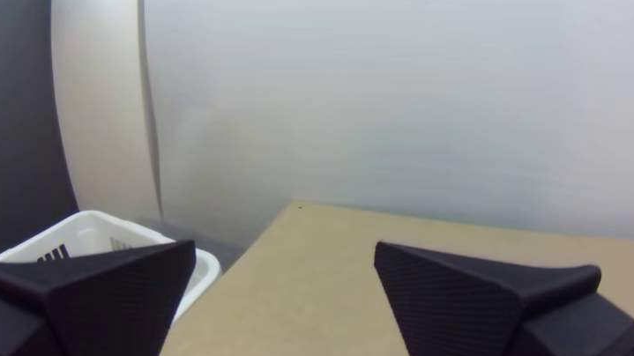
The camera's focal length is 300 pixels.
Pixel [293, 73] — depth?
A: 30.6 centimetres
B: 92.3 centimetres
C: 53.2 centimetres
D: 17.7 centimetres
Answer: C
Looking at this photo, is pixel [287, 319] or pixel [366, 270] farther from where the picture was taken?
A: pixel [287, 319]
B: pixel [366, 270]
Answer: B
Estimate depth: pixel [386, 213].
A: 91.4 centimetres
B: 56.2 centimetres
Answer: B
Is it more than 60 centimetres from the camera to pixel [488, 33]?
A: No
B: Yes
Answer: A
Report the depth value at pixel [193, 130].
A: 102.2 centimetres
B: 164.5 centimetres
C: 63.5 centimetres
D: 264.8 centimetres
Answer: C
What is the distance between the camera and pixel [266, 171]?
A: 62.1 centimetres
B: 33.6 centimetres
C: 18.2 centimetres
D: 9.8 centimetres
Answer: A
